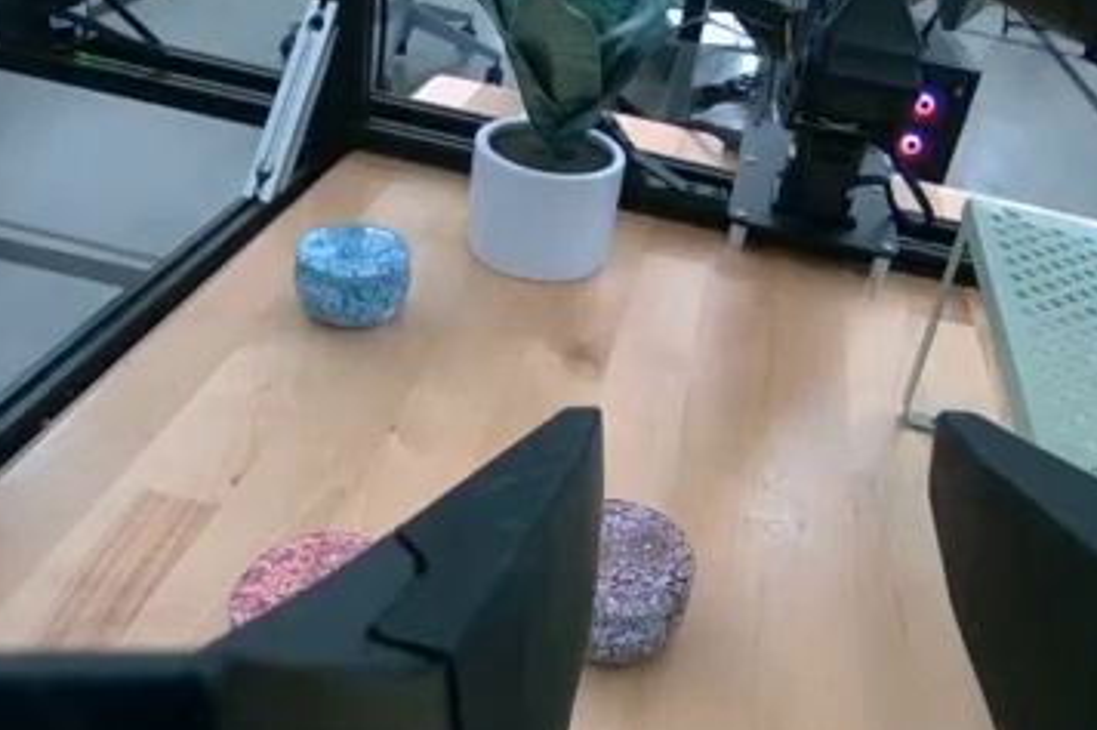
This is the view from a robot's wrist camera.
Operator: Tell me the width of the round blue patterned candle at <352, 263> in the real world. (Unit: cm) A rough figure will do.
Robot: 6 cm
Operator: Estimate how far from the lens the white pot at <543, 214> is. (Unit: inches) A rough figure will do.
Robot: 24 in
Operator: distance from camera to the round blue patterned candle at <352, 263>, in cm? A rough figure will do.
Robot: 54 cm
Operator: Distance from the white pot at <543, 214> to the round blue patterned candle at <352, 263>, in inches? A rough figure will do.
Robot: 5 in
